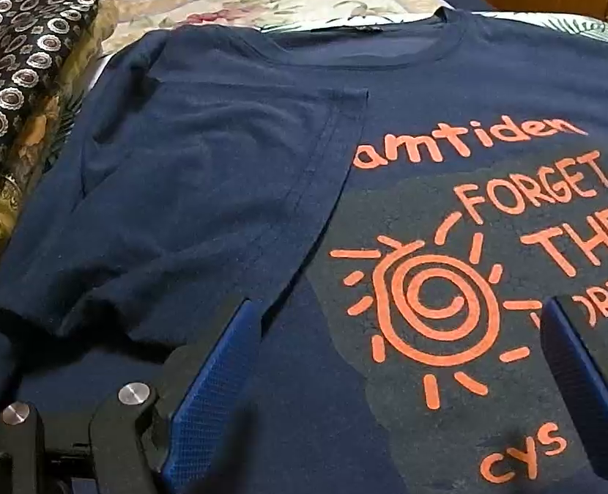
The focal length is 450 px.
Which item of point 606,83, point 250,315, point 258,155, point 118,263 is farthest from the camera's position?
point 606,83

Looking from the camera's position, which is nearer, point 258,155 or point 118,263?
point 118,263

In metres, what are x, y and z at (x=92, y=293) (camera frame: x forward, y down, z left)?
(0.147, 0.018, 0.074)

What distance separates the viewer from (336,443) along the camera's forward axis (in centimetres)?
12.8

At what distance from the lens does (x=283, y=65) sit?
28.4 centimetres

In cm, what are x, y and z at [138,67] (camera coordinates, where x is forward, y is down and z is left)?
(24.8, -10.3, 10.4)

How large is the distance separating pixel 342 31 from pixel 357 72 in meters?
0.068

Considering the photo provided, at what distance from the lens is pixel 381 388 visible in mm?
140

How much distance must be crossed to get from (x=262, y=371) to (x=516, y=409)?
0.083 meters

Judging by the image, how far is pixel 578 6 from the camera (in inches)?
49.31

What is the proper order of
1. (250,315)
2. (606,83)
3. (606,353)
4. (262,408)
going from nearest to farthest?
(606,353) → (250,315) → (262,408) → (606,83)

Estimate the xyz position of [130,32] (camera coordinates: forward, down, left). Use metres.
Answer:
(0.969, -0.496, 0.447)

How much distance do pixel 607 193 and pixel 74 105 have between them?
310mm

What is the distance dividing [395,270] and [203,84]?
17.1 cm

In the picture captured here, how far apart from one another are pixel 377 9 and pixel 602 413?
1193 millimetres

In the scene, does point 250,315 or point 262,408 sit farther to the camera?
point 262,408

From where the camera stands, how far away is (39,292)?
141 millimetres

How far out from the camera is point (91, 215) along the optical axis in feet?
0.563

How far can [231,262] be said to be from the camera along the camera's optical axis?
0.555 feet

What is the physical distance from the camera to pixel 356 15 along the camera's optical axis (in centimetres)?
102.6

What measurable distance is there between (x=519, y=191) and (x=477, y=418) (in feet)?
0.389

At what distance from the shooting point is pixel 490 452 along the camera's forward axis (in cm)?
12.1

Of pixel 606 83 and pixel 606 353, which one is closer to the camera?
pixel 606 353
